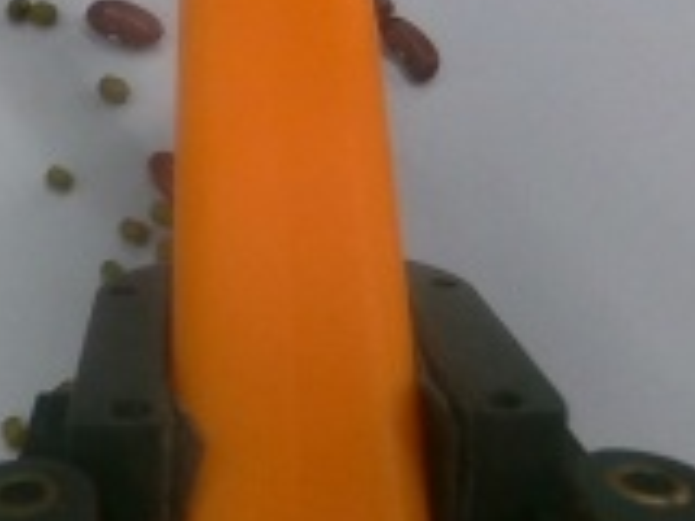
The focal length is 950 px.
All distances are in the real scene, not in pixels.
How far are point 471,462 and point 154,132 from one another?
0.114 meters

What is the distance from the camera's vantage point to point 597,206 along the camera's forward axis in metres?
0.193

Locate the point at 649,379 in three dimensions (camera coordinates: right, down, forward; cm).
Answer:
(5.2, 2.1, 17.6)

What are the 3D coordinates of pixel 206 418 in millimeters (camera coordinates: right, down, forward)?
(-12, 13, 78)

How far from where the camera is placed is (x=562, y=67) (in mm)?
210

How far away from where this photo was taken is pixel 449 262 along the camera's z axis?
0.579 ft

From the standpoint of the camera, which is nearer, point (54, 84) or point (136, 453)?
point (136, 453)

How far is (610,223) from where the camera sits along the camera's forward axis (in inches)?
7.56

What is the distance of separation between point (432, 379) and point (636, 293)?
0.113 metres

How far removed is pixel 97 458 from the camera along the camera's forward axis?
72 mm

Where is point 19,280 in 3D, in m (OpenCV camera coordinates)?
(-0.054, 0.003, 0.150)

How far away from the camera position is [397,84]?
195 millimetres

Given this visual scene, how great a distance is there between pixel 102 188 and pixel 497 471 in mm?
107

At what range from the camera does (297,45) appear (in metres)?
0.083

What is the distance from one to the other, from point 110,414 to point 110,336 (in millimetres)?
15

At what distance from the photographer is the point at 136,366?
0.081 meters

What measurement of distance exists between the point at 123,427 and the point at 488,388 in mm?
29

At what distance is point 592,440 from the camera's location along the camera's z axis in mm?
167

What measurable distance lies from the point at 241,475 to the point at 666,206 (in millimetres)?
144
